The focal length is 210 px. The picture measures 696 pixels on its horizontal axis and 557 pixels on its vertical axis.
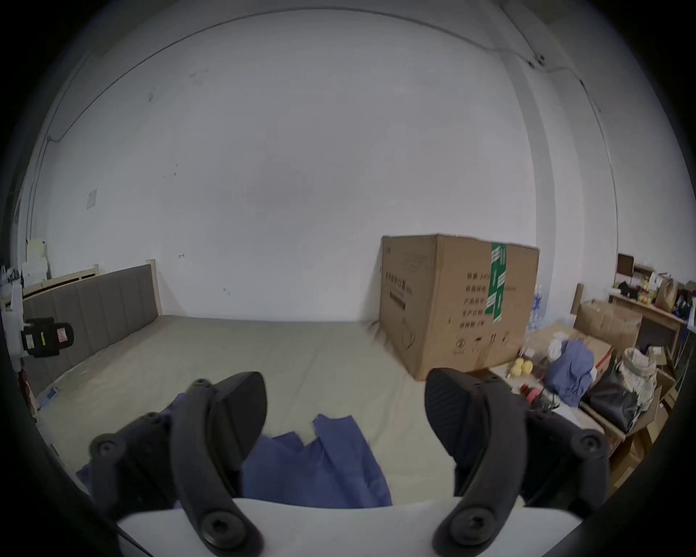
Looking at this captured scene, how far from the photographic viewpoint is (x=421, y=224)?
115.6 centimetres

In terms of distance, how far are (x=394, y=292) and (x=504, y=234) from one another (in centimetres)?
109.1

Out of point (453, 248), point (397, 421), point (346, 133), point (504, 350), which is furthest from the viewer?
point (346, 133)

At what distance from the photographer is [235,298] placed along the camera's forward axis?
1106mm

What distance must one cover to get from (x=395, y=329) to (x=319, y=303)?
472mm

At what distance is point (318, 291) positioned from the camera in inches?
45.61

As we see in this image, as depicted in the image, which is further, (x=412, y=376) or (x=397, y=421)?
(x=412, y=376)

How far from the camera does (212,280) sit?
1.068 m

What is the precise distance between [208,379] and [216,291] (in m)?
0.674

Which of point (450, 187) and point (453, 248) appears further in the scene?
point (450, 187)

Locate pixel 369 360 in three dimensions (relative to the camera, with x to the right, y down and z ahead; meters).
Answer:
(0.084, 0.324, 0.774)

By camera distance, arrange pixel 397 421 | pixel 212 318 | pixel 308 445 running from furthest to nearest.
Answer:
1. pixel 212 318
2. pixel 397 421
3. pixel 308 445

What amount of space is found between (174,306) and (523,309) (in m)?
1.928

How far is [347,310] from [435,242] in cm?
74.7

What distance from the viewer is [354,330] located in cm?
106.9

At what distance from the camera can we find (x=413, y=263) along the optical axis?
733mm

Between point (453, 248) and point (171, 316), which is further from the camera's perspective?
point (171, 316)

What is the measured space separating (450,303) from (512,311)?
12.64 inches

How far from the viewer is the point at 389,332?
0.994m

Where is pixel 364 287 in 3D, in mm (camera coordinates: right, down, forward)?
(96, 49, 1189)

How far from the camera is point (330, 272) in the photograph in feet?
3.768

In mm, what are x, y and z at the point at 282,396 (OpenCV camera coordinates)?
(-197, 356, 538)

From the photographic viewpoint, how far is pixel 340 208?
1089mm
